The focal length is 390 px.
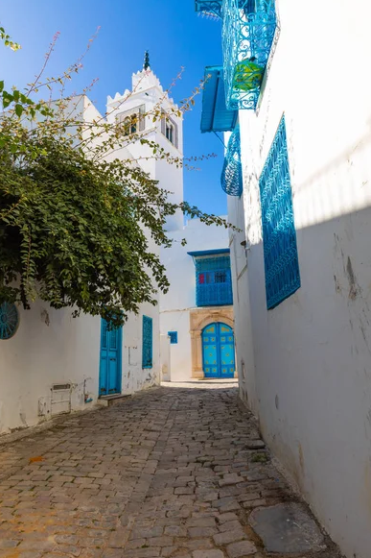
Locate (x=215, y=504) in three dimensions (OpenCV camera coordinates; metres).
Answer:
(0.23, 1.76, 3.05)

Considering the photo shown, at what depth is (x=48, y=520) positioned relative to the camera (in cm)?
283

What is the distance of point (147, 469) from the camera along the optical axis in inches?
159

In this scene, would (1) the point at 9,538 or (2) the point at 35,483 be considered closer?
(1) the point at 9,538

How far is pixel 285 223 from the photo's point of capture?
3391mm

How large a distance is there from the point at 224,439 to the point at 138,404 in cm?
362

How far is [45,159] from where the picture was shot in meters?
5.10

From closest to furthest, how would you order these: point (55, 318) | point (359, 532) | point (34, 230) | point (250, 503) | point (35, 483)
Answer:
point (359, 532) → point (250, 503) → point (35, 483) → point (34, 230) → point (55, 318)

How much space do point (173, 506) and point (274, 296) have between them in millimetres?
2052

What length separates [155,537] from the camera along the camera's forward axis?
260cm

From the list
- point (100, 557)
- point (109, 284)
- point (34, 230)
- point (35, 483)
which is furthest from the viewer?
point (109, 284)

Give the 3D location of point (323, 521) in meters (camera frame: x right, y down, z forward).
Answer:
(0.86, 1.51, 2.42)

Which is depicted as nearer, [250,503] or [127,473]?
[250,503]

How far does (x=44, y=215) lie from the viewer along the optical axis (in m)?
4.36

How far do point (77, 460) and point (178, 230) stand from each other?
50.0 ft

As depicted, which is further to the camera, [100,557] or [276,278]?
[276,278]

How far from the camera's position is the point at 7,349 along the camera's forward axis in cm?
553

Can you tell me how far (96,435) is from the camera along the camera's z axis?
539 centimetres

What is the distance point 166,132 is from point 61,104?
19.2m

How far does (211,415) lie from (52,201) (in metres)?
4.54

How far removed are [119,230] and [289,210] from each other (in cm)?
280

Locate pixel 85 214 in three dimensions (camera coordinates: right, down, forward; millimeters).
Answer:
(-1270, -819, 4943)

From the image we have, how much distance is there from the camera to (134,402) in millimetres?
8599
